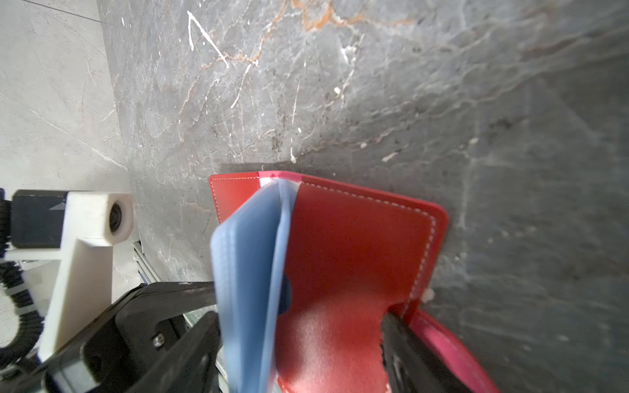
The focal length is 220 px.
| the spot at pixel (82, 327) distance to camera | 13 centimetres |
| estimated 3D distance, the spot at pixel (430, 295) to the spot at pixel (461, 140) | 5 centimetres |
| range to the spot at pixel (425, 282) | 8 centimetres |
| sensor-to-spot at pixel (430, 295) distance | 8 centimetres |
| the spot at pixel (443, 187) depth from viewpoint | 8 centimetres |
